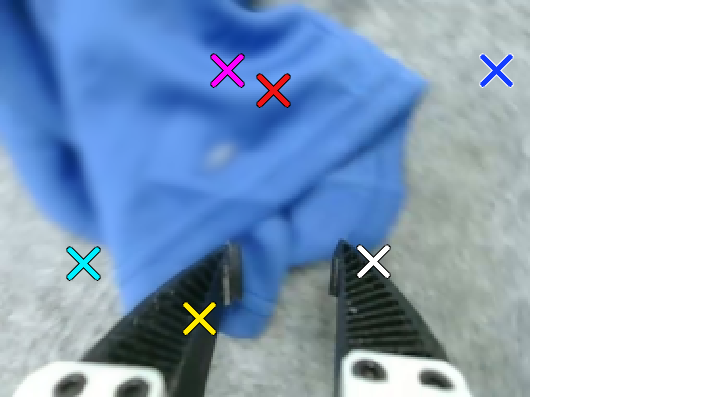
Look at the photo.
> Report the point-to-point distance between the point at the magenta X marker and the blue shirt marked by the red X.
0.6 in
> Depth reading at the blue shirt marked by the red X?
4.6 in
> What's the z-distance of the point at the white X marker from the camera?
5.8 in
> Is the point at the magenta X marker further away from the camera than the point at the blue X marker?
nope
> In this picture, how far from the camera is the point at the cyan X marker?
5.4 in
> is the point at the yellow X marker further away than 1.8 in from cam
yep
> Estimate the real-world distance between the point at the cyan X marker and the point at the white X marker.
4.3 in
